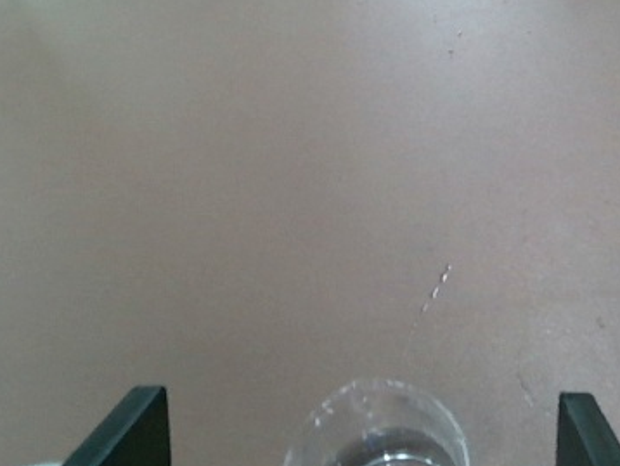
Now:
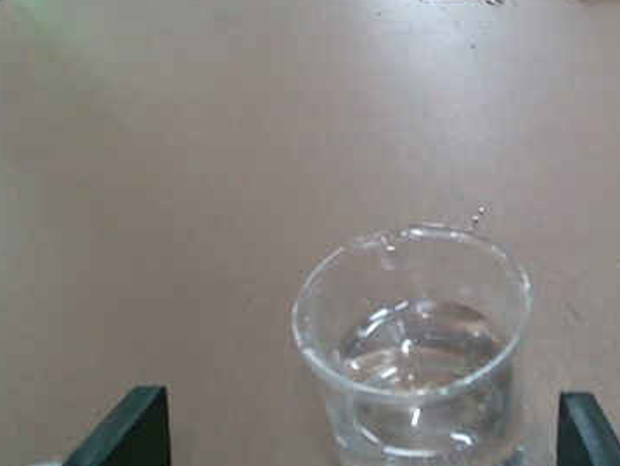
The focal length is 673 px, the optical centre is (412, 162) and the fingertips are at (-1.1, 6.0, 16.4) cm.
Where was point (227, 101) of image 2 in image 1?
[213, 119]
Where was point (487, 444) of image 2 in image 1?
out of view
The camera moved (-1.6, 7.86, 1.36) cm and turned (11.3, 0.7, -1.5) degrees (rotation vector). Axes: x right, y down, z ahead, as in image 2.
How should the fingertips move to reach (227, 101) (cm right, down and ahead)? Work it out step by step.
Same point in image 1: (213, 119)
Lens distortion: small
Without the rotation = (213, 119) rotated by (-11.3, -0.7, 1.5) degrees = (202, 247)
Disparity in y = 247 - 101 = 146 px
Pixels from centre = 247 - 162 = 85 px
Depth = (focal length * move down - pixels from centre * move ahead) / disparity = (673 * 7.86 - 85 * 1.36) / 146 = (5289.78 - 115.6) / 146 = 5174.18 / 146 = 35.4 cm
Right of the camera = (x - centre x) * depth / focal length = (227 - 412) * 35.4 / 673 = -9.7 cm
Down from the camera = (y - centre y) * depth / focal length = (101 - 162) * 35.4 / 673 = -3.2 cm
From the fingertips = (right, down, depth) - fingertips = (-9.7, -3.2, 35.4) - (-1.1, 6.0, 16.4) = (-8.6, -9.2, 19.0) cm
Between the fingers? no
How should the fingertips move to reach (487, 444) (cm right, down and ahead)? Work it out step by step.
Same point in image 1: out of view, so can't triangulate
Depth by eye ~ 14.9 cm
Right of the camera = (x - centre x) * depth / focal length = (487 - 412) * 14.9 / 673 = 1.7 cm
Down from the camera = (y - centre y) * depth / focal length = (444 - 162) * 14.9 / 673 = 6.2 cm
From the fingertips = (right, down, depth) - fingertips = (1.7, 6.2, 14.9) - (-1.1, 6.0, 16.4) = (2.8, 0.2, -1.5) cm
Between the fingers? maybe
